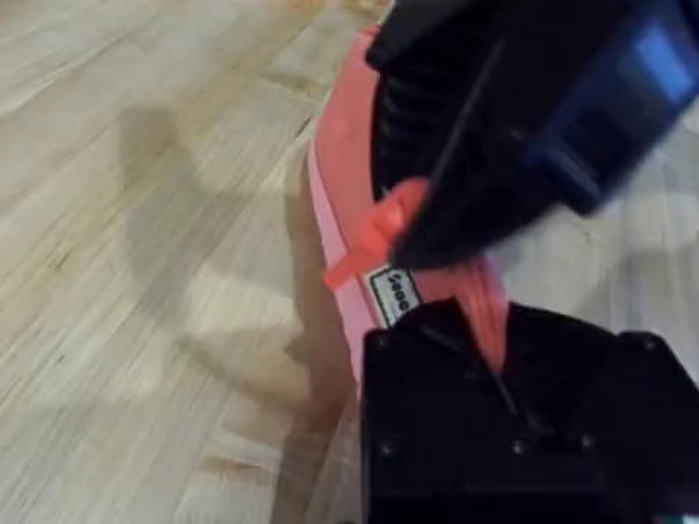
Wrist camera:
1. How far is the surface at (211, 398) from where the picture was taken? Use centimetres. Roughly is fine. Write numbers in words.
Twenty-three centimetres
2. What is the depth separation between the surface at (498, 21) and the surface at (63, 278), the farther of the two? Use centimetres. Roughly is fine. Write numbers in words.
Ten centimetres
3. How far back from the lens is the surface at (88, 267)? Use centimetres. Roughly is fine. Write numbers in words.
Twenty-five centimetres
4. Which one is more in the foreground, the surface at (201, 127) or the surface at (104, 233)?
The surface at (104, 233)
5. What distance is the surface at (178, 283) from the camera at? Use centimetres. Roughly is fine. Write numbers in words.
Twenty-six centimetres
